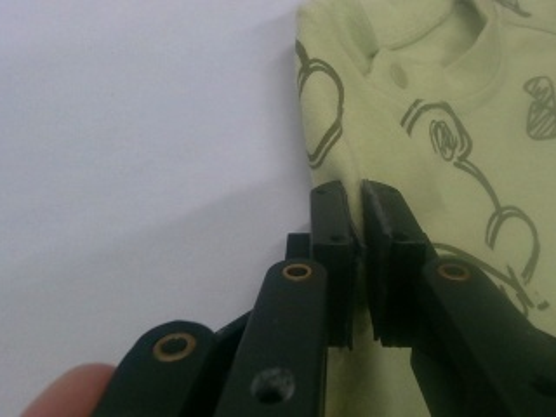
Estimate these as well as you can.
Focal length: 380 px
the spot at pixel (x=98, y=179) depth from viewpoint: 11.1 cm
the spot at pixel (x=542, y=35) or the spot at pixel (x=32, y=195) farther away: The spot at pixel (x=542, y=35)
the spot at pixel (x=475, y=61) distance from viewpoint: 14.5 cm
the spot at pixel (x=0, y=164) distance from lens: 10.9 cm
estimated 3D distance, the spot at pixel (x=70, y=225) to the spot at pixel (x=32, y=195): 1.3 cm
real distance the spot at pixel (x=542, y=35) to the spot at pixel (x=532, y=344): 17.1 cm
